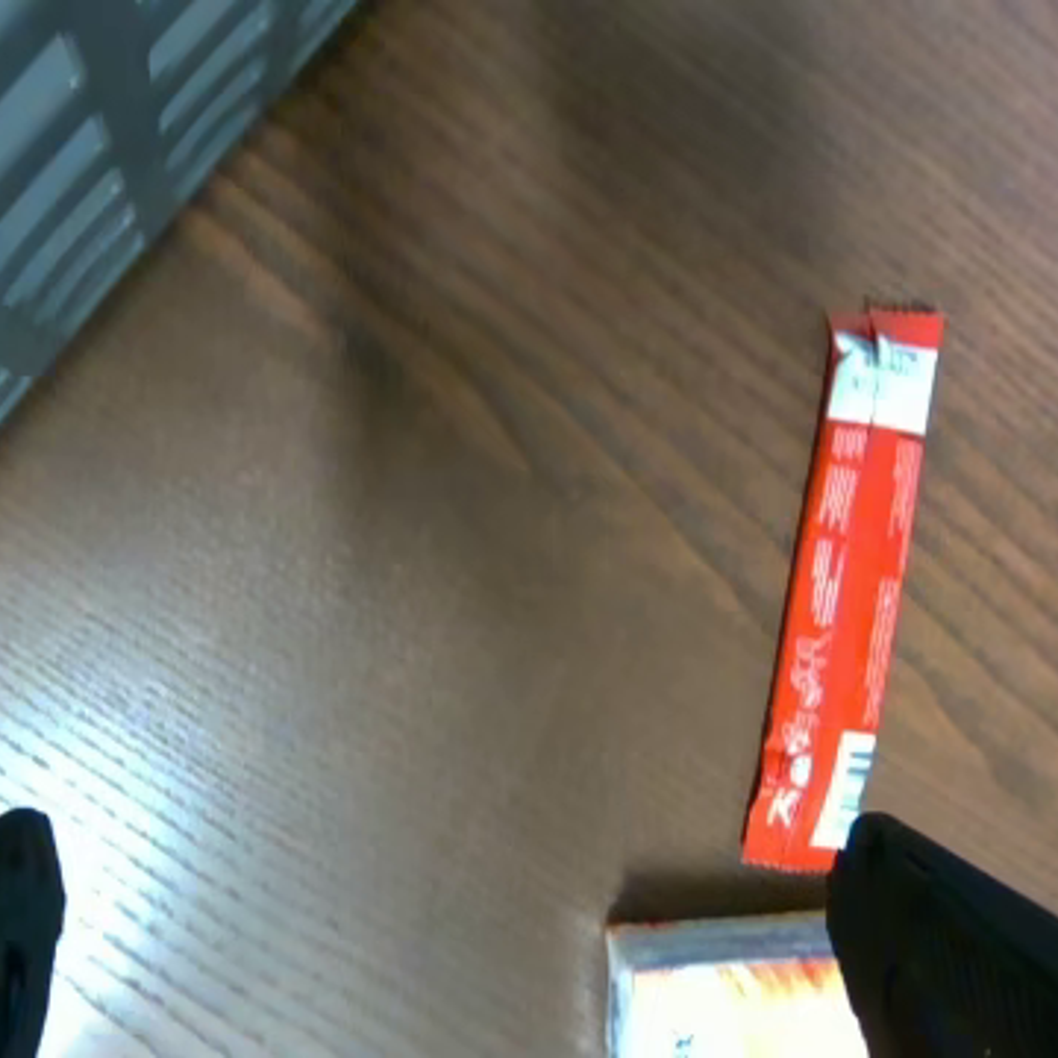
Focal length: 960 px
Operator: Looking at the red stick packet, how wide is it? Use cm.
Robot: approximately 2.9 cm
Operator: What is the longest measurement of the red stick packet? Use cm.
Robot: approximately 15.8 cm
Operator: How far is the red stick packet from me, looking through this camera? Use cm.
Robot: approximately 26.3 cm
